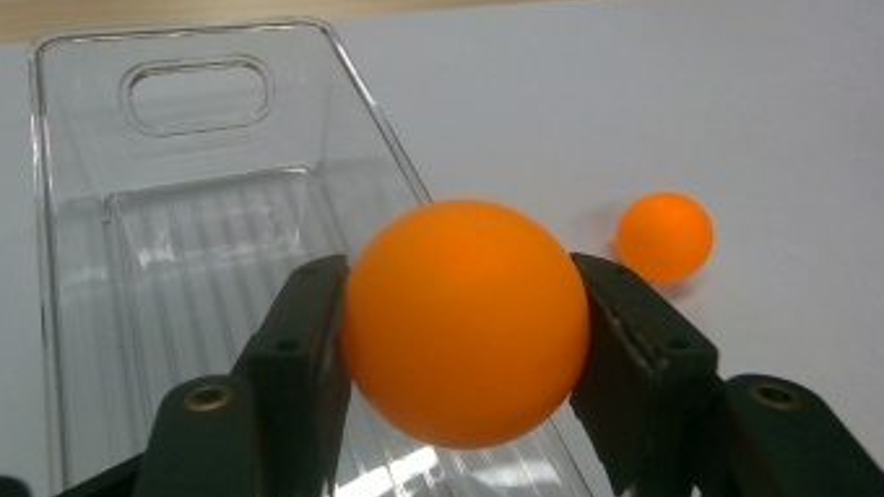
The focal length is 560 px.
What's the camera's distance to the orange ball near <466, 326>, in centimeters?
6.9 cm
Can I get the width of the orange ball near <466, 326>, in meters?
0.033 m
